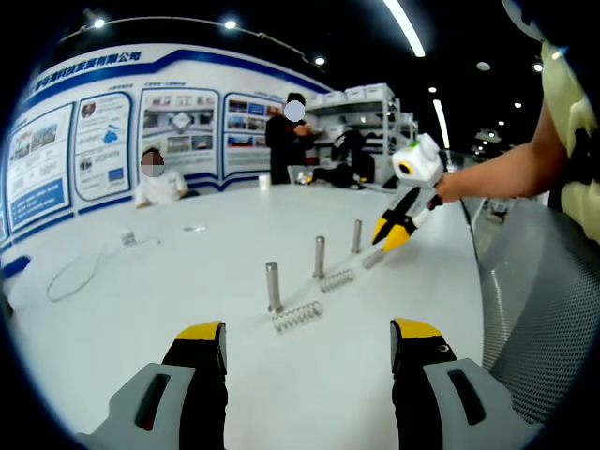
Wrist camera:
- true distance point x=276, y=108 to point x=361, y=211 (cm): 255
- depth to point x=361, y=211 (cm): 64
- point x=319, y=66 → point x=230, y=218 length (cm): 375
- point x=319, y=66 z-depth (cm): 274
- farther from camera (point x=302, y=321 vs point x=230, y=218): point x=230, y=218
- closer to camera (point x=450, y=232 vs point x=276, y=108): point x=450, y=232
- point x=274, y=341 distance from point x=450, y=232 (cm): 53
